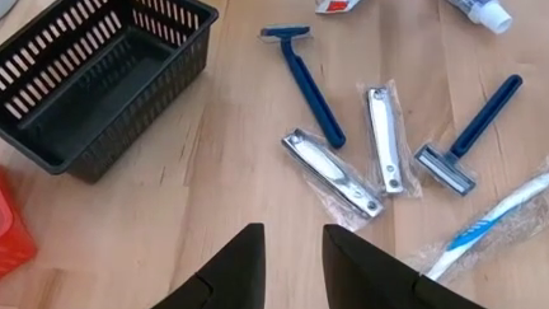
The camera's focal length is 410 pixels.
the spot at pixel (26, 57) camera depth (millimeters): 292
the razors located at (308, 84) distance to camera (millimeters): 314
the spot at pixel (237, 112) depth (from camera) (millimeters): 312
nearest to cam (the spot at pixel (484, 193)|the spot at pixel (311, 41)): spot at pixel (484, 193)
